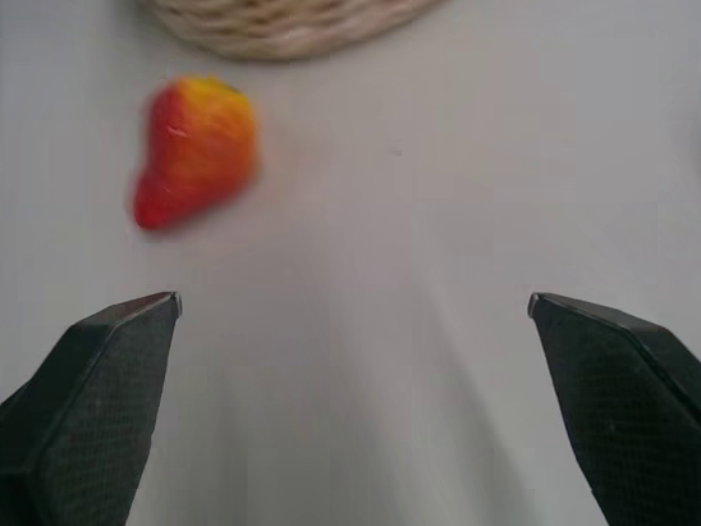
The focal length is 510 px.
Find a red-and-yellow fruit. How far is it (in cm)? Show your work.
Location: (193, 149)
Endpoints: (188, 218), (214, 79)
Size in the image = sqrt((214 - 188)^2 + (218 - 79)^2) = 141 px
Actual size: about 5.9 cm
Depth = focal length * actual size / size in the image = 510 * 5.9 / 141 = 21.3 cm
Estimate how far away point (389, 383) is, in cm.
17.4
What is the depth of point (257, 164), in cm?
22.8
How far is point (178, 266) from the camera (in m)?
0.215
